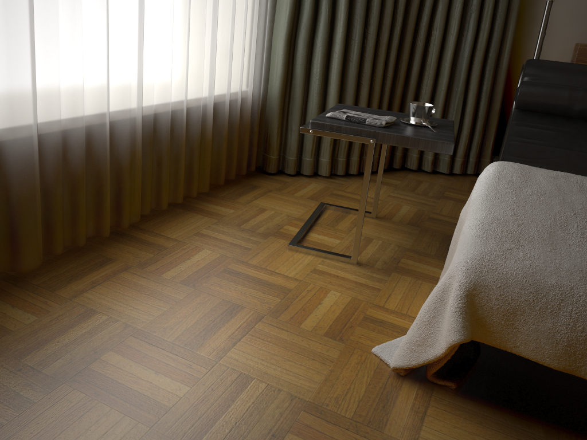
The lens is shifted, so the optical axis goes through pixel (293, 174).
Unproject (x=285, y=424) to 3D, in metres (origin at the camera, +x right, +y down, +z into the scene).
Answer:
(-0.02, 0.56, 1.14)

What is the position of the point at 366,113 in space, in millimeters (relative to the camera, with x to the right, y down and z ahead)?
(306, -259, 2137)

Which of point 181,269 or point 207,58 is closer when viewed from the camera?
point 181,269

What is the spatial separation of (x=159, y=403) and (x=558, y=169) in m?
1.76

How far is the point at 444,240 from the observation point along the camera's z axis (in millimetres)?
2245

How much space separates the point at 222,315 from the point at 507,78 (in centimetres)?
270

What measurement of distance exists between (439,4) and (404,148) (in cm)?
90

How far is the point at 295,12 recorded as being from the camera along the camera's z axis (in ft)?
8.84

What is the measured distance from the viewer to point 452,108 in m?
3.16

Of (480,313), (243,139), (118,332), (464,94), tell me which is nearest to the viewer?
(480,313)

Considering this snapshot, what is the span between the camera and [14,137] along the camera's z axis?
1439 mm

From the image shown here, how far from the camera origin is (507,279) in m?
1.18

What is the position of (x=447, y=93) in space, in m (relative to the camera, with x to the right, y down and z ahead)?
(0.96, -0.51, 3.16)

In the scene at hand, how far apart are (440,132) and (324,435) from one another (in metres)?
1.17

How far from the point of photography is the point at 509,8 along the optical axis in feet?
10.1

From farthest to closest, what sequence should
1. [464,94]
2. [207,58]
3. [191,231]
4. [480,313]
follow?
[464,94] > [207,58] > [191,231] > [480,313]

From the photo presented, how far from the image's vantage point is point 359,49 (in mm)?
2773

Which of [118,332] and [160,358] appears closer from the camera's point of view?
[160,358]

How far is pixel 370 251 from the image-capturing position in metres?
2.06

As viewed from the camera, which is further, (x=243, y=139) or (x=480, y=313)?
(x=243, y=139)

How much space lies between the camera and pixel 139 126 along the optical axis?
1.90 meters

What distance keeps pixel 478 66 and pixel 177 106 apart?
1.92 m

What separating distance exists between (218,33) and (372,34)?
36.5 inches
